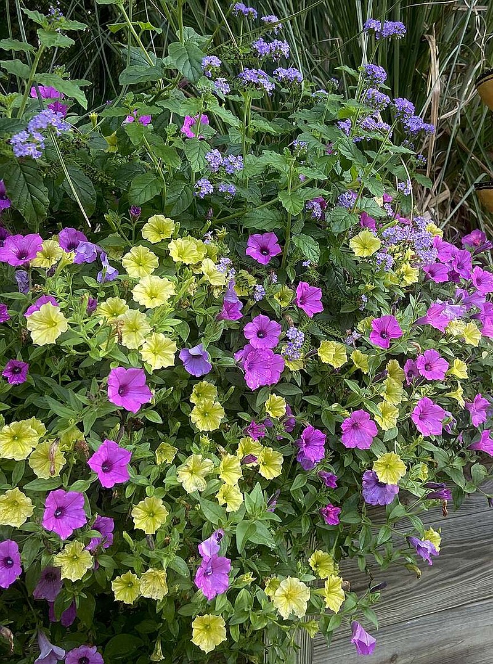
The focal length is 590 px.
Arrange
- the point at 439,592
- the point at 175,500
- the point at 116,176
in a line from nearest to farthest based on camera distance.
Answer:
the point at 175,500
the point at 116,176
the point at 439,592

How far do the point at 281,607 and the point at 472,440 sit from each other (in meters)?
0.49

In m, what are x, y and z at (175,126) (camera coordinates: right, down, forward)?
(-0.12, -0.33, 0.97)

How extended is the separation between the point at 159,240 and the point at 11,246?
21 cm

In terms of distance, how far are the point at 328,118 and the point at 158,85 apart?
1.04 feet

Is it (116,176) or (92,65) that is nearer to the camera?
(116,176)

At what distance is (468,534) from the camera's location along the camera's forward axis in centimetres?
120

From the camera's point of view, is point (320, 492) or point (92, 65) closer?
point (320, 492)

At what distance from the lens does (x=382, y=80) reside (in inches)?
43.2

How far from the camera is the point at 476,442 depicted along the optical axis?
1.06 metres

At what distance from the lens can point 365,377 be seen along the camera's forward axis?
974mm

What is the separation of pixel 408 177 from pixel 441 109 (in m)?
0.55

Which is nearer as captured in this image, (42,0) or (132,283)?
(132,283)

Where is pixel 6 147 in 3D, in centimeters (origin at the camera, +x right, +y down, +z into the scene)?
(-31, -24, 77)

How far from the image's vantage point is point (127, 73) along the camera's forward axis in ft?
2.90

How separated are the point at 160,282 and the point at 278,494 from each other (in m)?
0.36

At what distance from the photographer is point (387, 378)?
96 centimetres

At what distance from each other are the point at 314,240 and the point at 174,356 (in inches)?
13.2

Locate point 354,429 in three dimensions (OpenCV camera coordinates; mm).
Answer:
(167, 151, 921)

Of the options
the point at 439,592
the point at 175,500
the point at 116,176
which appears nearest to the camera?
the point at 175,500

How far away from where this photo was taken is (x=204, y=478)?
78 cm

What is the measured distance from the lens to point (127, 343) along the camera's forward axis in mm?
741

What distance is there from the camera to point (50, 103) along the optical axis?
948 mm
